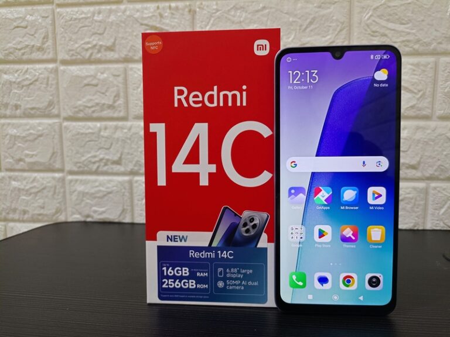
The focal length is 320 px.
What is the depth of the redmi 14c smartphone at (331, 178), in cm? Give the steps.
Edge pixels: (337, 46), (337, 306)
Physical span parallel to the image plane ≈ 16.6 cm
Span in pixels = 306 - 46 = 260 px
Depth = focal length · physical span / span in pixels = 320 · 16.6 / 260 = 20.4 cm
